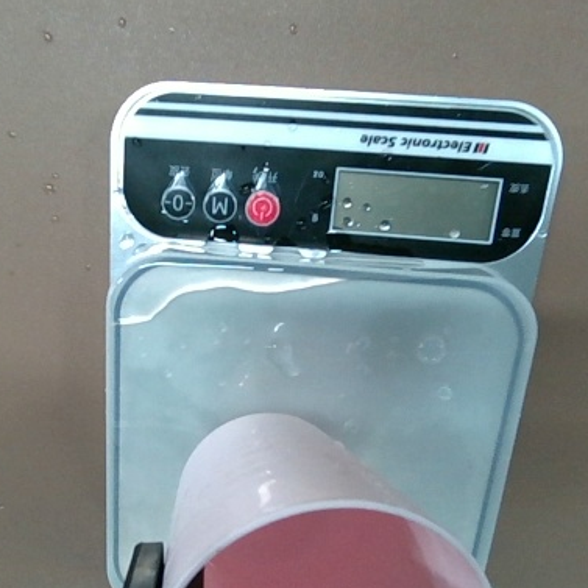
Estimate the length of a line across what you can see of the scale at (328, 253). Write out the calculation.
True size: about 14.2 cm
Opposite edges: (107, 335), (533, 343)
Apparent size = sqrt((533 - 107)^2 + (343 - 335)^2) = 426 px
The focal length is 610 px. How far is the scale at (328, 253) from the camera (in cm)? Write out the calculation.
Depth = focal length * true size / apparent size = 610 * 14.2 / 426 = 20.3 cm
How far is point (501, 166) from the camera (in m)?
0.193
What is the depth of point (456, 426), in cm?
20.9
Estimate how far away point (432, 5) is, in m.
0.197
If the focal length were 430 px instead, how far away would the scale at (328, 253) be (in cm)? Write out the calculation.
Depth = focal length * true size / apparent size = 430 * 14.2 / 426 = 14.3 cm
